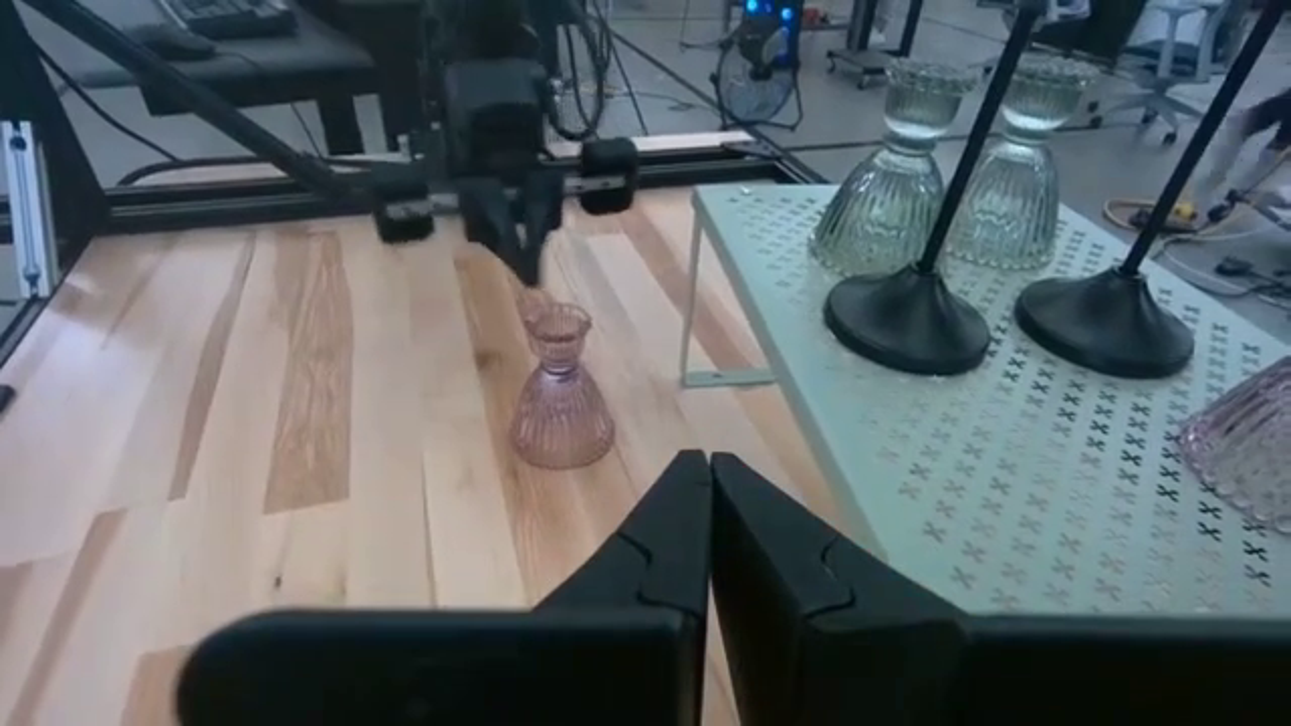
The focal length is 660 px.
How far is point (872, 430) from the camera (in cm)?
22.8
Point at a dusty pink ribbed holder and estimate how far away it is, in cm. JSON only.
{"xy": [561, 424], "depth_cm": 41.1}
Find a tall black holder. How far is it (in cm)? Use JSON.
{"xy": [1096, 321], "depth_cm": 26.9}
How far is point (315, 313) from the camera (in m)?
0.537
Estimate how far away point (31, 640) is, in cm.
30.9
